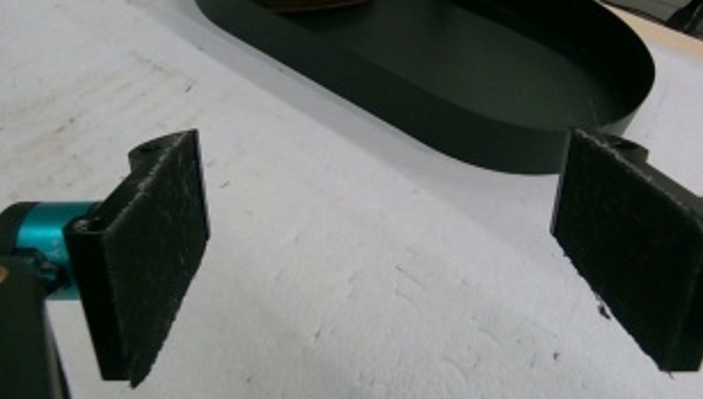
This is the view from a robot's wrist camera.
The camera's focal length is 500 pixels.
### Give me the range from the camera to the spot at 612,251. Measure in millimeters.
~94 mm

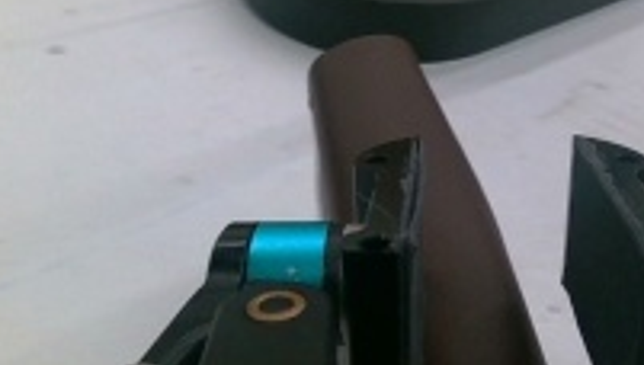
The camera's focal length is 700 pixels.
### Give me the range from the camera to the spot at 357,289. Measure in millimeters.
~79 mm

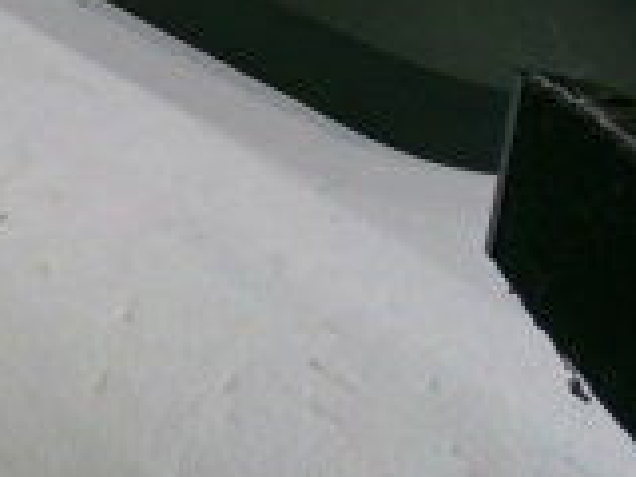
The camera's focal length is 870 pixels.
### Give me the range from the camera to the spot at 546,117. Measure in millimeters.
~105 mm

